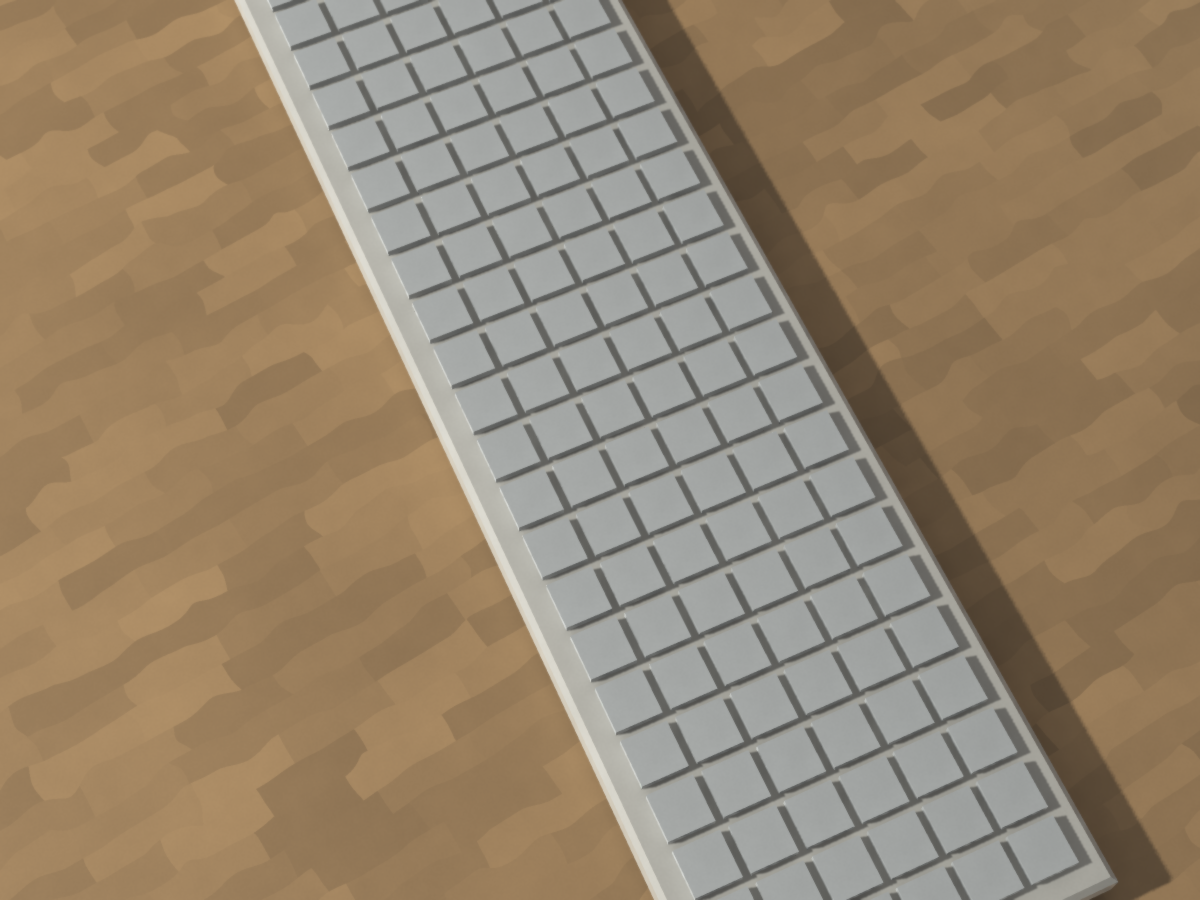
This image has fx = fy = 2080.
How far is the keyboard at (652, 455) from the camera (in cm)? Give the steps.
Actual size ≈ 13.1 cm
Edge pixels: (490, 547), (823, 360)
Size in the image = √((823 - 490)² + (547 - 360)²) = 382 px
Depth = focal length × actual size / size in the image = 2080 × 13.1 / 382 = 71.3 cm
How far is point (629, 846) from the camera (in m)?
0.647
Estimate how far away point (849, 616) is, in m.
0.665
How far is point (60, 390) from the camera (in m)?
0.717
